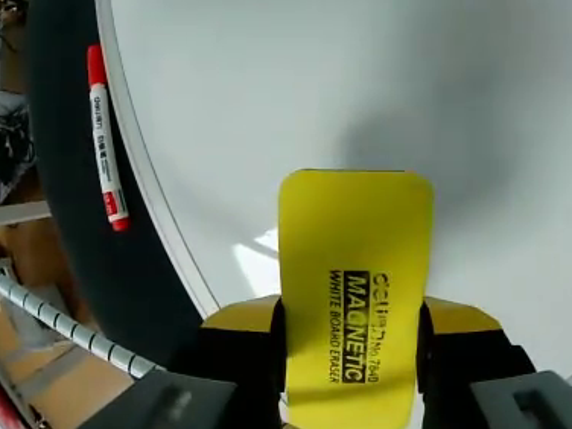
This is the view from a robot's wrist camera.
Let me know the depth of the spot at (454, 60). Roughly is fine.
~15 centimetres
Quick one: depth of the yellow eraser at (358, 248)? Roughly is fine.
~9 centimetres
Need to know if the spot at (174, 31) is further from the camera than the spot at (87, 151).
no
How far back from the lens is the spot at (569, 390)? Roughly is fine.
~4 centimetres
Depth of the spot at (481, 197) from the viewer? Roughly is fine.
~16 centimetres
